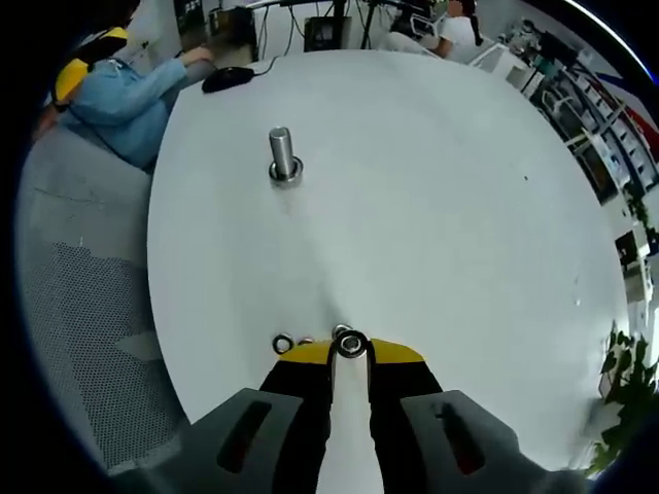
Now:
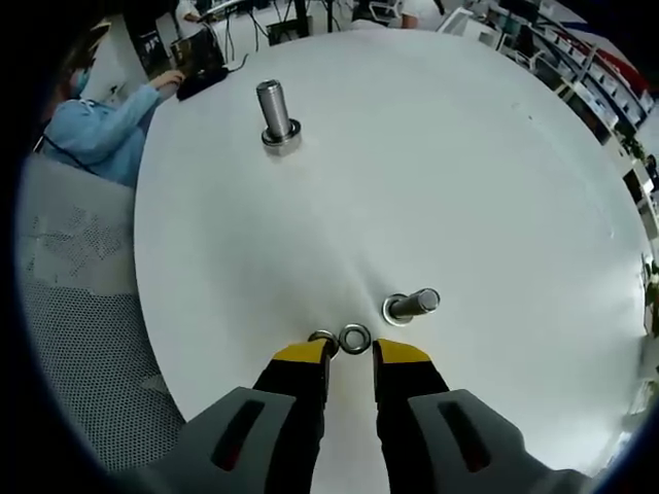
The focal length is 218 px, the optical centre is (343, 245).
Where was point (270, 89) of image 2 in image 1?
[280, 138]
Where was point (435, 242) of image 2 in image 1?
[387, 289]
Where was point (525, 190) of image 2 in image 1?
[490, 254]
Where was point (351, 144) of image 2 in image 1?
[343, 190]
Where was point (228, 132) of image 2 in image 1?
[242, 148]
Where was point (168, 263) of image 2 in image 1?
[178, 259]
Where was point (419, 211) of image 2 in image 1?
[382, 262]
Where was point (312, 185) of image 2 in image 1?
[302, 223]
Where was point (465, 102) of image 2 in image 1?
[465, 155]
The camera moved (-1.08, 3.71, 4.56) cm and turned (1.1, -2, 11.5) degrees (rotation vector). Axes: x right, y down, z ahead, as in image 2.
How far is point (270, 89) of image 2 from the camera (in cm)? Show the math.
Match in image 1: (280, 138)
Lens distortion: too large to triangulate
Depth by eye ≈ 12.1 cm
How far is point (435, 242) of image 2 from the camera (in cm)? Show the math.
Match in image 1: (387, 289)
Lens distortion: small
With the camera's turn undone = (387, 289) rotated by (-1.1, 2, -11.5) degrees = (404, 283)
Parallax in y = 283 − 242 = 41 px
Pixels from centre = 283 − 245 = 38 px
Depth = (focal length × move down − pixels from centre × move ahead) / parallax = (218 × 3.71 − 38 × 4.56) / 41 = (808.78 − 173.28) / 41 = 635.5 / 41 = 15.5 cm
